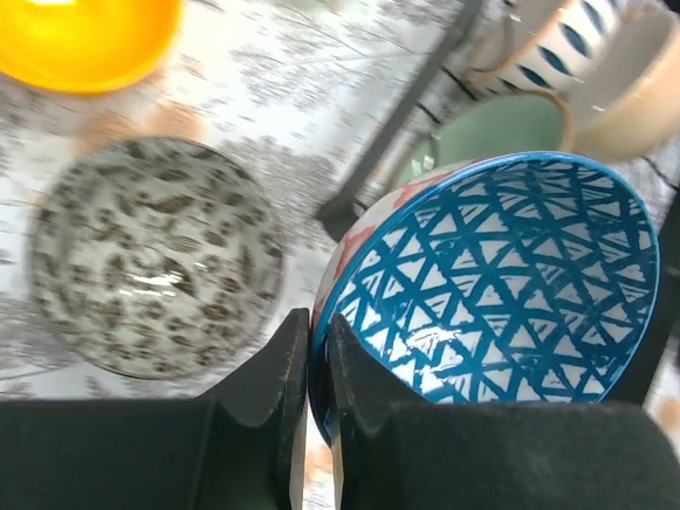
(1) I want the one farther from the camera, the spot at pixel [638, 325] or the spot at pixel [427, 32].
Solution: The spot at pixel [427, 32]
(2) From this vantage point, how far off is the spot at pixel [519, 347]? Report lengths in inches.
Solution: 6.9 inches
(3) Please report the distance between the lens and the spot at pixel [152, 374]. Report lengths in inches.
Solution: 8.4 inches
(4) What depth would a depth sensor at the camera report for the spot at pixel [599, 183]? Report lengths in inches.
Solution: 5.3 inches
